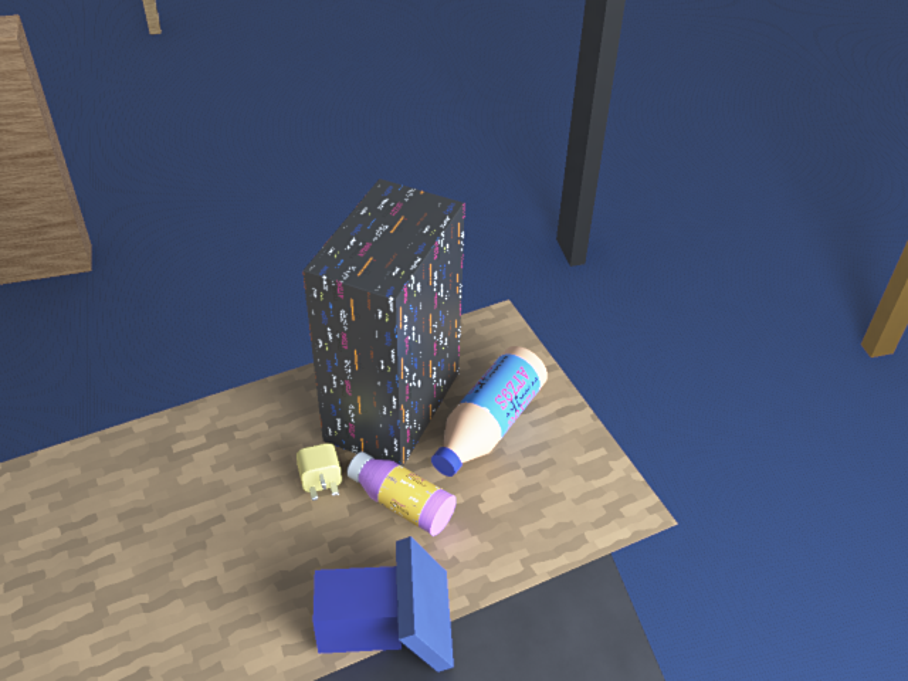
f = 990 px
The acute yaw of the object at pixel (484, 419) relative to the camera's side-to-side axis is 57°.
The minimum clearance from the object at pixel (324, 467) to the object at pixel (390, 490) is 0.8cm.
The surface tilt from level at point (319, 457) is 0°.
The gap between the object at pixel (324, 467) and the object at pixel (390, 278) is 2.0cm.
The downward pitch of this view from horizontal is 45°.
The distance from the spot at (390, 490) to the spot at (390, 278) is 22.8cm.
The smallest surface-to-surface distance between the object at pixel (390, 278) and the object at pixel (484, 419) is 2.6cm.
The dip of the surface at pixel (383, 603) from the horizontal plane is 0°.
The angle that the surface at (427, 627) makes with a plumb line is 28°.
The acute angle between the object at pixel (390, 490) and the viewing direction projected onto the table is 57°.
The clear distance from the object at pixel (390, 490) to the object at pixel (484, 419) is 2.4cm.
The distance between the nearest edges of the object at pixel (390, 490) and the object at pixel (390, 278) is 1.2cm.
